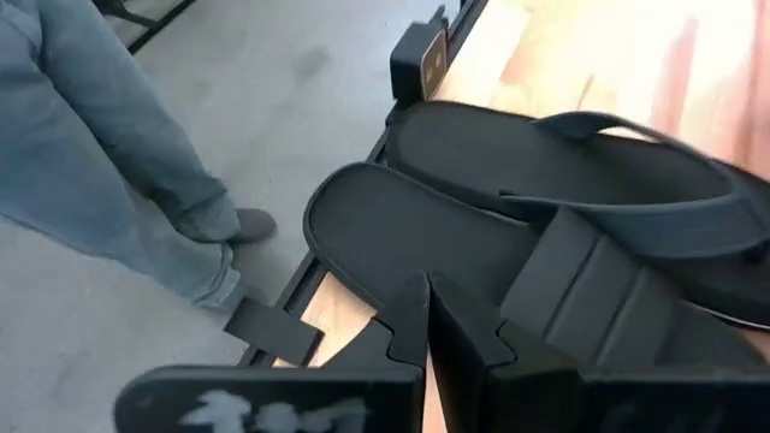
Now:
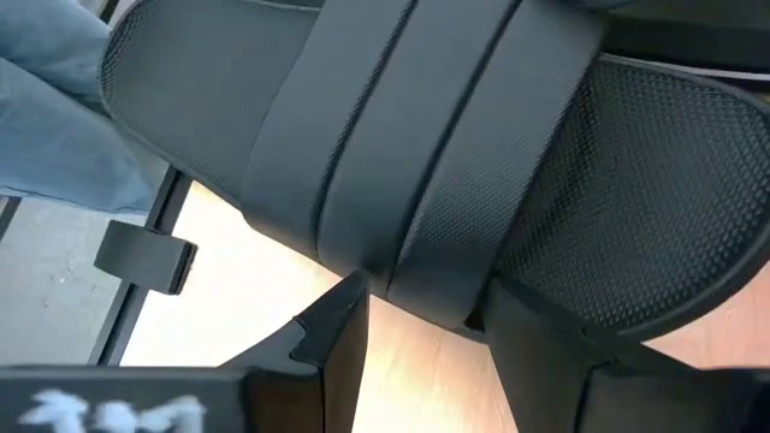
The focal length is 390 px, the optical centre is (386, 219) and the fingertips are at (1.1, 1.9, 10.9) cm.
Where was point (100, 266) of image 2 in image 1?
[229, 331]
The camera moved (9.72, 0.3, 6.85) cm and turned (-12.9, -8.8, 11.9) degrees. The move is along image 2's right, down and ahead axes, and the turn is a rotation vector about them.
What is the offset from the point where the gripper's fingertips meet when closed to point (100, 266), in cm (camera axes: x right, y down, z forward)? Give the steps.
In image 1: (229, 331)
Lens distortion: small
Without the rotation = (229, 331) rotated by (12.9, 8.8, -11.9) degrees = (315, 259)
Parallax in x = 315 - 100 = 215 px
Pixels from centre = 315 - 386 = -71 px
Depth = (focal length × move right - pixels from centre × move ahead) / parallax = (390 × 9.72 - (-71) × 6.85) / 215 = (3790.8 - (-486.35)) / 215 = 4277.15 / 215 = 19.9 cm
Right of the camera ≈ -14.8 cm
Down from the camera ≈ 2.4 cm
Offset = (right, down, depth) - fingertips = (-14.8, 2.4, 19.9) - (1.1, 1.9, 10.9) = (-15.9, 0.5, 9.0) cm
Between the fingers? no
